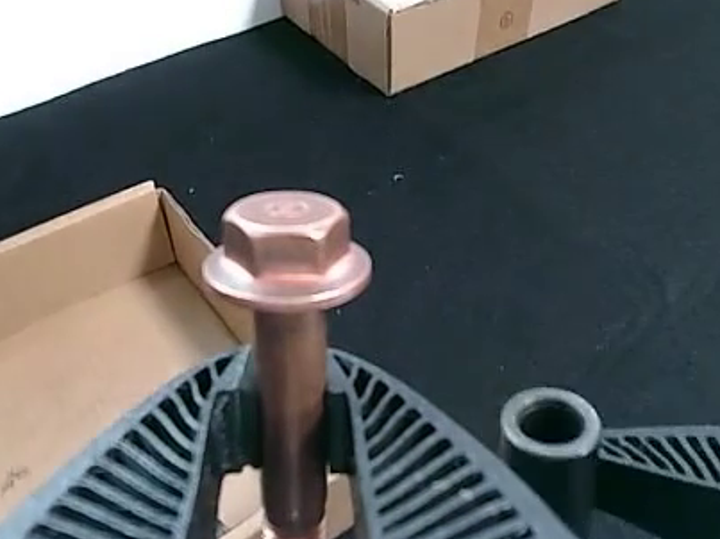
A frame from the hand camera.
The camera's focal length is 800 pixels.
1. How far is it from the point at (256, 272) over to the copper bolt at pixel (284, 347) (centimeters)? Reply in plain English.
~1.2 cm
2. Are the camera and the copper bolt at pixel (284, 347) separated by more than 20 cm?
No
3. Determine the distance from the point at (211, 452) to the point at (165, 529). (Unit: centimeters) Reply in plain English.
It's about 1.9 cm.
